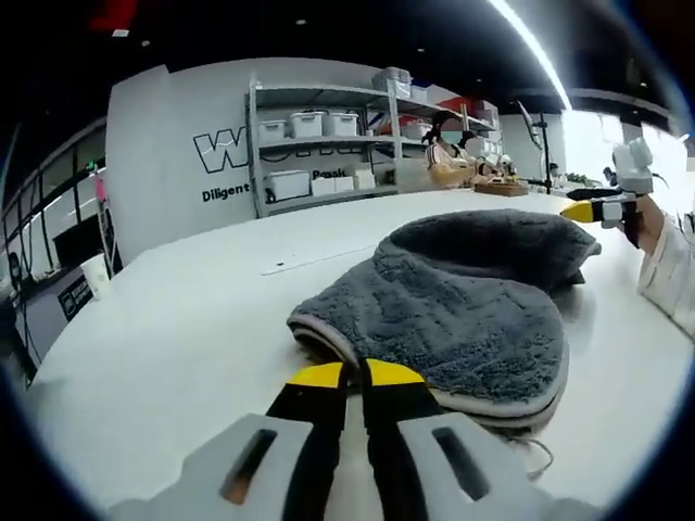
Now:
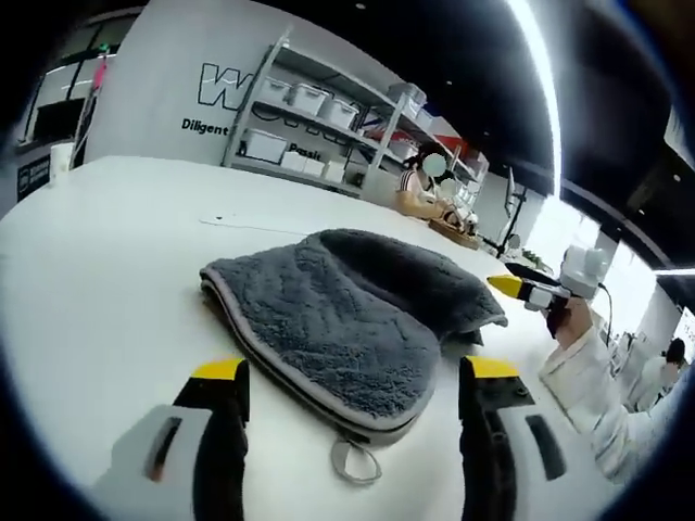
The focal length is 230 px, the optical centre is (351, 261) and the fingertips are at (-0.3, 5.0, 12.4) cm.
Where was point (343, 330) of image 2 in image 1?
[463, 326]
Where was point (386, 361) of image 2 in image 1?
[518, 338]
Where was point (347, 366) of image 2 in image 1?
[483, 362]
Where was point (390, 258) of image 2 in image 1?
[469, 232]
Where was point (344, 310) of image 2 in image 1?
[455, 304]
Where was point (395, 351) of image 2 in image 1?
[520, 323]
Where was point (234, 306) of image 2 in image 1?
[349, 349]
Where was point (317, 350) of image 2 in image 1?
[447, 359]
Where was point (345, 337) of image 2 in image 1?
[469, 331]
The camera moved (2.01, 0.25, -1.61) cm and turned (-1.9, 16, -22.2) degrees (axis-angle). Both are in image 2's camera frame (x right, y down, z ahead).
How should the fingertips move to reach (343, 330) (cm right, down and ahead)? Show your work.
Same point in image 1: (463, 326)
Lens distortion: too large to triangulate
Estimated depth ≈ 15.6 cm
Right of the camera ≈ -0.6 cm
Down from the camera ≈ 4.9 cm
Offset = (right, down, depth) − fingertips = (-0.6, 4.9, 15.6) − (-0.3, 5.0, 12.4) = (-0.3, -0.1, 3.2) cm
Between the fingers? no
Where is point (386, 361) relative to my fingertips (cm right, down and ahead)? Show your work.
Same point in image 1: (518, 338)
Lens distortion: too large to triangulate
Estimated depth ≈ 14.0 cm
Right of the camera ≈ 2.2 cm
Down from the camera ≈ 6.6 cm
Offset = (right, down, depth) − fingertips = (2.2, 6.6, 14.0) − (-0.3, 5.0, 12.4) = (2.5, 1.6, 1.6) cm
Between the fingers? no
